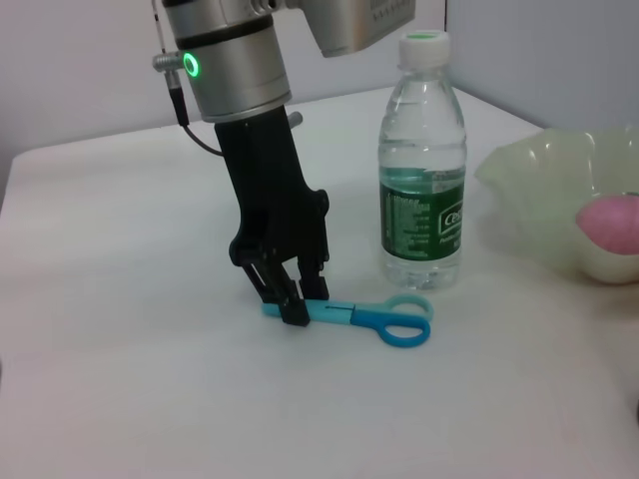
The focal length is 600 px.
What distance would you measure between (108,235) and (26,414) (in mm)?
222

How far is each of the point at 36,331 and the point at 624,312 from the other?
41.0cm

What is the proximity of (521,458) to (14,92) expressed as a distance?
701 millimetres

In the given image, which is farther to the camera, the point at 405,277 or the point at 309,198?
the point at 405,277

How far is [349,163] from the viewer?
0.667 m

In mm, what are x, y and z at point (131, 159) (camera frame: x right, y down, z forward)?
(-231, -97, 720)

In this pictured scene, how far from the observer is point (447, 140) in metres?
0.397

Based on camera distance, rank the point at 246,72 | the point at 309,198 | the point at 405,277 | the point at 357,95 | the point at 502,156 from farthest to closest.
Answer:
the point at 357,95
the point at 502,156
the point at 405,277
the point at 309,198
the point at 246,72

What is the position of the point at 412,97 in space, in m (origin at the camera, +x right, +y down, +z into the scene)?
(0.056, -0.093, 0.391)

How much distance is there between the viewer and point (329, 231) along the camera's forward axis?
1.764 feet

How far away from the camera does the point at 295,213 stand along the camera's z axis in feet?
1.223

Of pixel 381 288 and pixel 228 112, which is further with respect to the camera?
pixel 381 288

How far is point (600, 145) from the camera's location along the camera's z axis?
21.48 inches

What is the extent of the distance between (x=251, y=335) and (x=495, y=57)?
54.7 cm

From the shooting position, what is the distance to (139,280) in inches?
19.21

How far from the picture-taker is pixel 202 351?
15.98 inches

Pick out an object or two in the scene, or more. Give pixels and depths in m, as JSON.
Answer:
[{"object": "peach", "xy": [611, 223], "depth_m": 0.415}, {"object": "scissors", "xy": [374, 319], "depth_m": 0.418}, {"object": "bottle", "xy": [421, 170], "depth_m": 0.404}, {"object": "plate", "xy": [559, 191], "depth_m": 0.544}]

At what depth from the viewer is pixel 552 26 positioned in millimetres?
668
